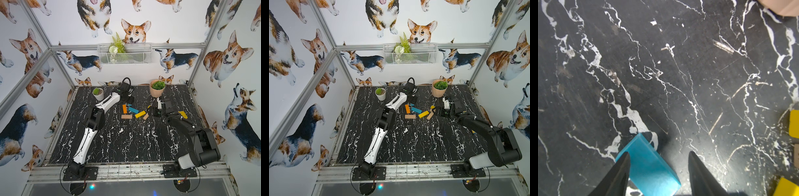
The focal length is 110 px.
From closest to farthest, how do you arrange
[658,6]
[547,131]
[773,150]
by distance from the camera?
1. [547,131]
2. [658,6]
3. [773,150]

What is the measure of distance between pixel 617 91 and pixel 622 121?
2.9 cm

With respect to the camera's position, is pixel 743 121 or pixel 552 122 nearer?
pixel 552 122

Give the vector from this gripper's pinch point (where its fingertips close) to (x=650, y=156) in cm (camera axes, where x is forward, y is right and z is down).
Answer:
(0.2, -0.9, 0.0)

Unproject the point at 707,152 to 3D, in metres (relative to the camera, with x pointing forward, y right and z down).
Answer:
(0.125, 0.041, 0.055)

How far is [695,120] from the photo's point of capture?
0.123 meters

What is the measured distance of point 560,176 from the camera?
0.316 ft

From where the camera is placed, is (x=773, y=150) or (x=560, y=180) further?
(x=773, y=150)

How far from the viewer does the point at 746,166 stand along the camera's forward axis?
0.435ft

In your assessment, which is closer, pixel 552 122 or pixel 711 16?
pixel 552 122

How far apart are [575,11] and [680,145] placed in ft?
0.558

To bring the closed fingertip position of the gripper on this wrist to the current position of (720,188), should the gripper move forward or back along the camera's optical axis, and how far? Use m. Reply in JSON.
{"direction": "back", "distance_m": 0.033}

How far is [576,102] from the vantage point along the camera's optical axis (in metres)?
0.101

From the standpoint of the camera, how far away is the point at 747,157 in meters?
0.133

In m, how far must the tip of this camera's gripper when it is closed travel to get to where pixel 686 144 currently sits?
0.037

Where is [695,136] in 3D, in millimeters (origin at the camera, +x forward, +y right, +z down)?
(123, 29, 38)

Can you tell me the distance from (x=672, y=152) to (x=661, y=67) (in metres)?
0.085

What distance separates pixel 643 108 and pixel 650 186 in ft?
0.213

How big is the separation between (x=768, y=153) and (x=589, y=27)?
0.778ft

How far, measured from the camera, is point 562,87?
9.9 centimetres

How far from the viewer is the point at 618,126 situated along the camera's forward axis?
0.354 ft

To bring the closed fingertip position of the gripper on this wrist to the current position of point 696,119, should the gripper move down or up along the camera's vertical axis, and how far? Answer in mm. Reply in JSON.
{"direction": "up", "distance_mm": 26}

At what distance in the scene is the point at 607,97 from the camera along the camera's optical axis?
107mm

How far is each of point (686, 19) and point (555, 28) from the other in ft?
0.454

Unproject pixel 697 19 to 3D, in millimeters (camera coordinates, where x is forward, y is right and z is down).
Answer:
(128, 33, -85)

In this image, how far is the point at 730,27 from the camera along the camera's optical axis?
13.6cm

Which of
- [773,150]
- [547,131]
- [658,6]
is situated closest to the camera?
[547,131]
